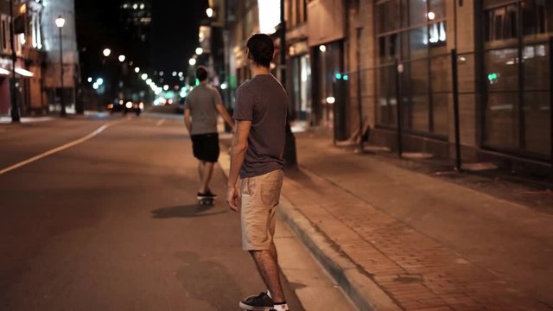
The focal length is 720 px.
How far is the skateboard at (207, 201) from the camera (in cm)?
1089.1
